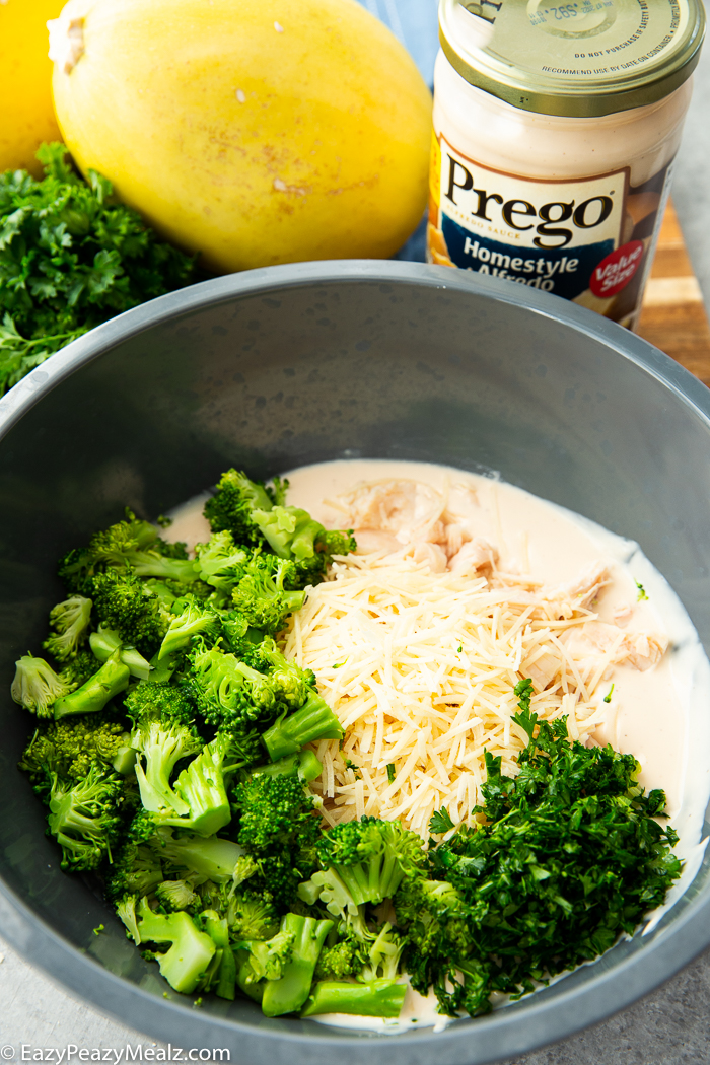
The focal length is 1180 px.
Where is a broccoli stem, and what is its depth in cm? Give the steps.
Position in the image: (297, 966)
Endpoints: (277, 1016), (313, 917)
Span in the image = sqrt((313 - 277)^2 + (1016 - 917)^2) = 105 px
True span: about 3.6 cm
Distance = focal length * true span / span in the image = 1180 * 3.6 / 105 = 40.5 cm
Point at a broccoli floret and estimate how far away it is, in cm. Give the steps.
Position in the image: (278, 832)
Endpoints: (266, 774), (289, 904)
Span in the image = sqrt((289 - 266)^2 + (904 - 774)^2) = 132 px
True span: about 4.6 cm
Distance = focal length * true span / span in the image = 1180 * 4.6 / 132 = 41.1 cm
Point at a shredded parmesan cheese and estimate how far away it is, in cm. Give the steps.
Position in the image: (434, 681)
Endpoints: (332, 706), (620, 633)
Span in the image = sqrt((620 - 332)^2 + (706 - 633)^2) = 297 px
True span: about 11.6 cm
Distance = focal length * true span / span in the image = 1180 * 11.6 / 297 = 46.1 cm
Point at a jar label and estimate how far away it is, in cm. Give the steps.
Position in the image: (545, 230)
Endpoints: (432, 203), (647, 254)
Span in the image = sqrt((647 - 432)^2 + (254 - 203)^2) = 221 px
True span: about 9.2 cm
Distance = focal length * true span / span in the image = 1180 * 9.2 / 221 = 49.1 cm
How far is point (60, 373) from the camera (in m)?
0.482
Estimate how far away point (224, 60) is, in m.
0.496
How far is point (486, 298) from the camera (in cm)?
49.5
